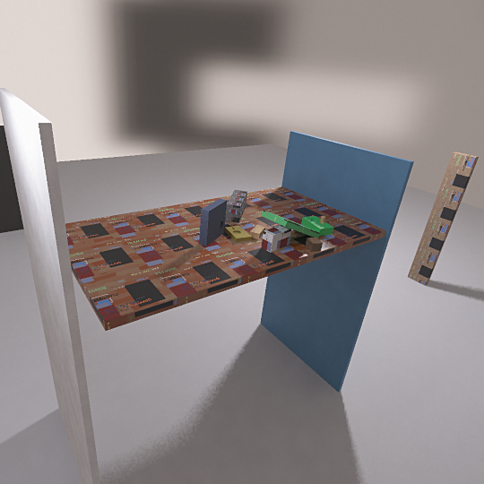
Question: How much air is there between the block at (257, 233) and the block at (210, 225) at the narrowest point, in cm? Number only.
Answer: 9.1

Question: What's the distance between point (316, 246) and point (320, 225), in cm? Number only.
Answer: 16.3

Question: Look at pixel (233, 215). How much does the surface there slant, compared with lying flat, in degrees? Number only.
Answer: 90

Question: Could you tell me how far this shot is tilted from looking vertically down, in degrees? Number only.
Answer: 64

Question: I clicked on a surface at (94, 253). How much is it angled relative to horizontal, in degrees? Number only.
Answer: 0

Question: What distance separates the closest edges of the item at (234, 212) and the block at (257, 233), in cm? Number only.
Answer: 8.0

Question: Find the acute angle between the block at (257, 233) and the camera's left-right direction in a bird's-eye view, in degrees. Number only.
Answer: 69

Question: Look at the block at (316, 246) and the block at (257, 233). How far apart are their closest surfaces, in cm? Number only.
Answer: 15.3

